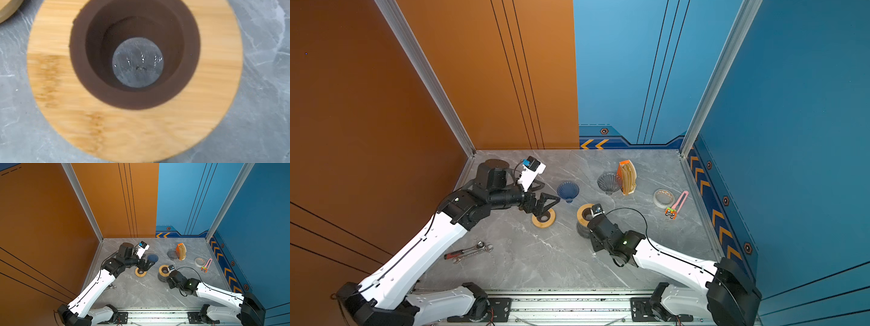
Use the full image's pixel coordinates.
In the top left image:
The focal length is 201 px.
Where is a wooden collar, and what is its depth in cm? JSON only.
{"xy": [135, 127], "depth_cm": 8.3}
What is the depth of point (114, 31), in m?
0.108
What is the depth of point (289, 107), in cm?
19.4
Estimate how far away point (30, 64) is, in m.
0.091
